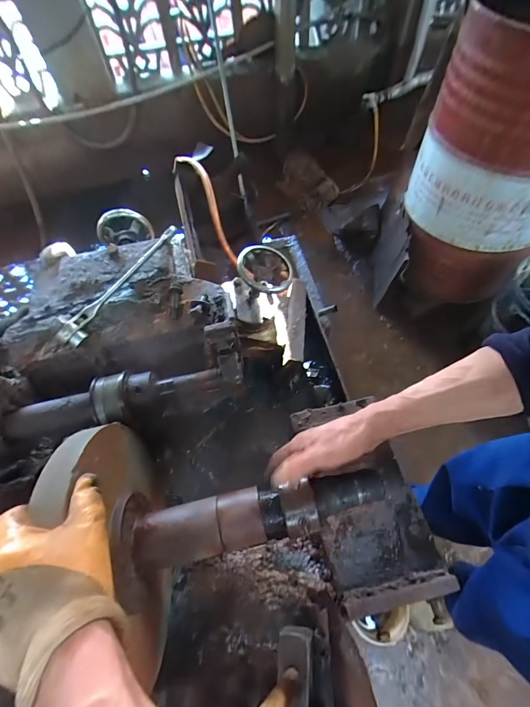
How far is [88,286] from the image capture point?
59.4cm

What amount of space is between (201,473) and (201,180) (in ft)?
3.966

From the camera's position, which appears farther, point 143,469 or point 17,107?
point 17,107

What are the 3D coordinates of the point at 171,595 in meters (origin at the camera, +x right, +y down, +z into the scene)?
(-0.147, 0.380, 0.516)

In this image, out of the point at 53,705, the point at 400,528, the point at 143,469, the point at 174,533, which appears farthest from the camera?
the point at 400,528

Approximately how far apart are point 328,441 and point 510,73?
100.9 cm

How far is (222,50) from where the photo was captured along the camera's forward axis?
1839mm

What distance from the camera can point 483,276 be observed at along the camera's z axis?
4.604 feet

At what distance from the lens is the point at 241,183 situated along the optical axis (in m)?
1.631

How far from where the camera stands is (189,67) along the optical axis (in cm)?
194.2

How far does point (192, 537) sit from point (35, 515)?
0.540ft

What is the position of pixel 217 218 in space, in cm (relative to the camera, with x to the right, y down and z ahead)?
(-19.2, -55.0, 133.6)

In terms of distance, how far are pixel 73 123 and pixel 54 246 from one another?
118.8 centimetres

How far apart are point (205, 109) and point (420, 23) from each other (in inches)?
49.44

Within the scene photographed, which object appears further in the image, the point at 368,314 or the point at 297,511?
the point at 368,314

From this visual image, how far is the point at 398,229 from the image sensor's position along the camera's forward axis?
57.76 inches

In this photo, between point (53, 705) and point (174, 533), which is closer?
point (53, 705)

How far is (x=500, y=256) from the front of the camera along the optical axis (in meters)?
1.311

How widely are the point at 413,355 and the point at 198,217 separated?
1.169 meters

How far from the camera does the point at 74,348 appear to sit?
528 millimetres

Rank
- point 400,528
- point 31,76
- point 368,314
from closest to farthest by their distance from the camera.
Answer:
point 400,528 < point 368,314 < point 31,76

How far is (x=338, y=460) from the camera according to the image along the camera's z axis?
378mm

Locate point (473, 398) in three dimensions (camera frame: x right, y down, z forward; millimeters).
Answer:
(238, 52, 375)
